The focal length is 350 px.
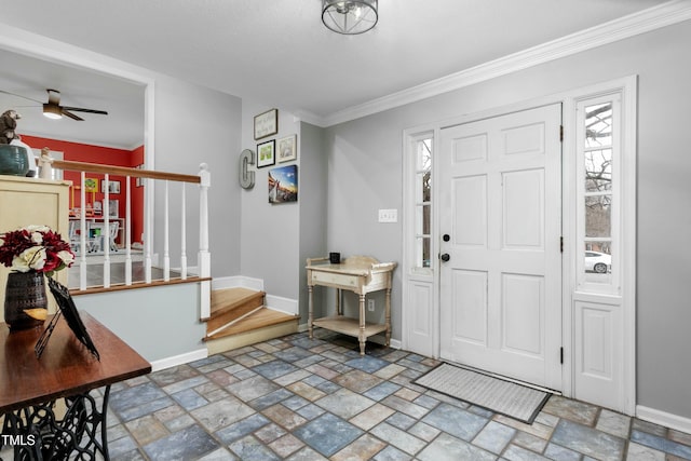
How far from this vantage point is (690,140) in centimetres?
201

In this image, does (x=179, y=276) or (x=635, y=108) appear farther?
(x=179, y=276)

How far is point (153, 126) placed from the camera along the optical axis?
4.02 metres

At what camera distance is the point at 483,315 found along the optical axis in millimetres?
2848

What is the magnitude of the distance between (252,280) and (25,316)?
3103mm

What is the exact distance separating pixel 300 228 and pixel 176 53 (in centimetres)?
197

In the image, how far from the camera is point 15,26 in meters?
2.26

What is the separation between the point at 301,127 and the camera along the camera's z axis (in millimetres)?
3877

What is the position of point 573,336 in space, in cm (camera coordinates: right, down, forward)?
(156, 72, 239)

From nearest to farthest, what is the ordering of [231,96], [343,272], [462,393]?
[462,393], [343,272], [231,96]

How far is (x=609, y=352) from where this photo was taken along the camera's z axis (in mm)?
2256

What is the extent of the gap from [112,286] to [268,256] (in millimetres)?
1815

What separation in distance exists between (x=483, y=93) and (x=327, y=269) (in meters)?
2.05

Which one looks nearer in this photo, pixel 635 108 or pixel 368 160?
pixel 635 108

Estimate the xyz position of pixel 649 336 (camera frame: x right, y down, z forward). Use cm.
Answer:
(184, 64, 213)

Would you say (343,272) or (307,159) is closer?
(343,272)

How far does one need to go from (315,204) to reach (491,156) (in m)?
1.94

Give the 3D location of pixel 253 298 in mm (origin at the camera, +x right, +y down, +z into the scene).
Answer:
(-1067, 786, 4062)

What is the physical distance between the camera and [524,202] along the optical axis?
264 cm

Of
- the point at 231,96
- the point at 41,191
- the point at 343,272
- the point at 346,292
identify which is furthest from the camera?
the point at 231,96

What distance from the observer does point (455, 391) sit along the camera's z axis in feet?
8.20

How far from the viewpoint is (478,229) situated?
113 inches

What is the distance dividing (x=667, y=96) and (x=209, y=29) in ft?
9.28
